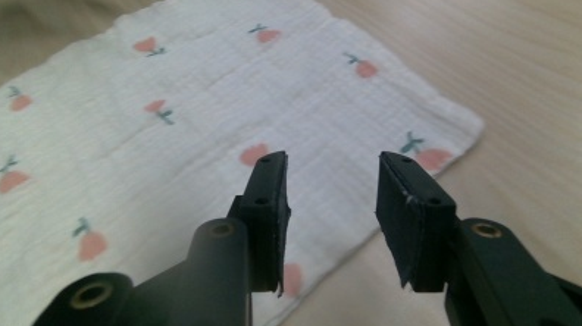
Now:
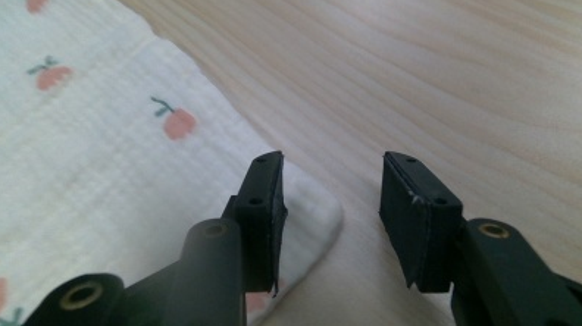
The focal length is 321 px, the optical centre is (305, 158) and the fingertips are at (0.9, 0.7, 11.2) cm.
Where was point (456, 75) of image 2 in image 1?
[552, 58]
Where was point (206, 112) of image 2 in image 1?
[384, 63]
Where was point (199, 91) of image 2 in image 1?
[377, 51]
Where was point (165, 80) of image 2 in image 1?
[350, 43]
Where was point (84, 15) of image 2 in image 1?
[278, 0]
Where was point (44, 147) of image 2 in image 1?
[271, 76]
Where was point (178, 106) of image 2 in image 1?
[364, 59]
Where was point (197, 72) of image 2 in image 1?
[373, 41]
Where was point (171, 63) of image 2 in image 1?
[353, 34]
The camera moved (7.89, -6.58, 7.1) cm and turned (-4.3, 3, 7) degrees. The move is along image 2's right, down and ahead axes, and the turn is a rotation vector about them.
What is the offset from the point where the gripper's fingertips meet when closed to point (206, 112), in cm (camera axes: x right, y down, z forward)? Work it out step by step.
Same point in image 1: (384, 63)
Lens distortion: small
With the camera's turn undone = (384, 63) rotated by (4.3, -3, -7) degrees = (354, 29)
Parallax in x = 354 - 206 = 148 px
Pixels from centre = 354 - 305 = 49 px
Depth = (focal length * move right - pixels from centre * move ahead) / parallax = (321 * 7.89 - 49 * 7.1) / 148 = (2532.69 - 347.9) / 148 = 2184.79 / 148 = 14.8 cm
Right of the camera = (x - centre x) * depth / focal length = (206 - 305) * 14.8 / 321 = -4.6 cm
Down from the camera = (y - centre y) * depth / focal length = (112 - 158) * 14.8 / 321 = -2.1 cm
From the fingertips = (right, down, depth) - fingertips = (-4.6, -2.1, 14.8) - (0.9, 0.7, 11.2) = (-5.5, -2.8, 3.6) cm
If I closed now, would that point be between the fingertips? no
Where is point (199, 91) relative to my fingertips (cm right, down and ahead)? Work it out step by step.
Same point in image 1: (377, 51)
Lens distortion: small
With the camera's turn undone = (377, 51) rotated by (4.3, -3, -7) degrees = (346, 17)
Parallax in x = 346 - 199 = 147 px
Pixels from centre = 346 - 305 = 41 px
Depth = (focal length * move right - pixels from centre * move ahead) / parallax = (321 * 7.89 - 41 * 7.1) / 147 = (2532.69 - 291.1) / 147 = 2241.59 / 147 = 15.2 cm
Right of the camera = (x - centre x) * depth / focal length = (199 - 305) * 15.2 / 321 = -5.0 cm
Down from the camera = (y - centre y) * depth / focal length = (91 - 158) * 15.2 / 321 = -3.2 cm
From the fingertips = (right, down, depth) - fingertips = (-5.0, -3.2, 15.2) - (0.9, 0.7, 11.2) = (-5.9, -3.9, 4.0) cm
If I closed now, would that point be between the fingertips? no
